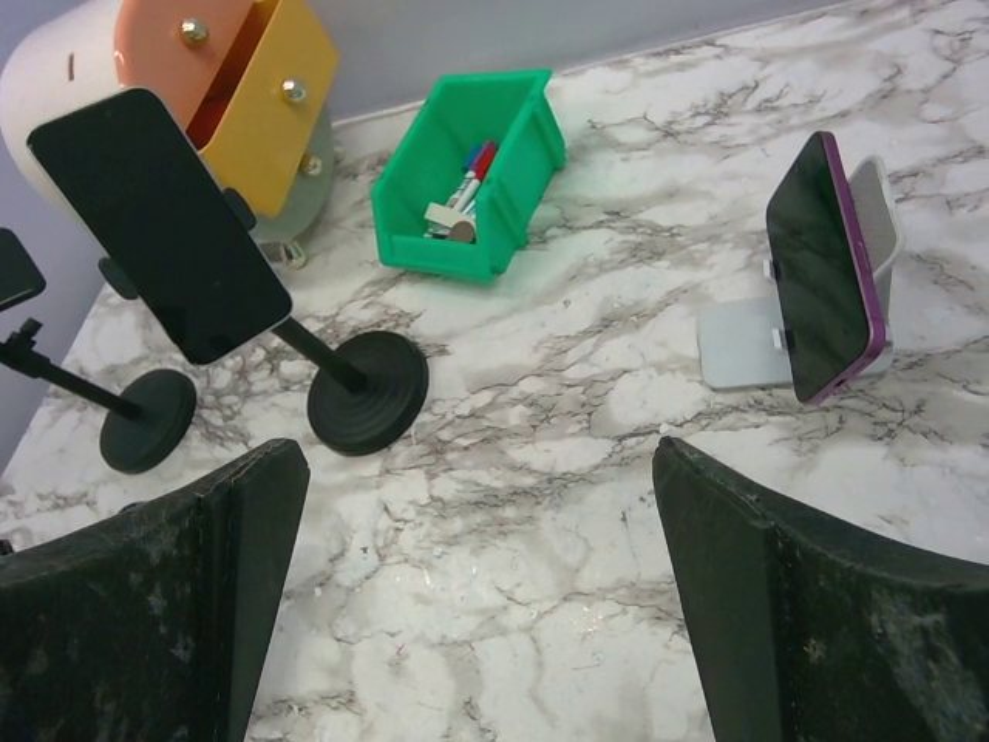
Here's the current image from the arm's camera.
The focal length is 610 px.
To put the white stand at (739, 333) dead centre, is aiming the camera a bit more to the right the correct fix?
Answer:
yes
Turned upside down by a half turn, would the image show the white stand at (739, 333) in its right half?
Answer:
no
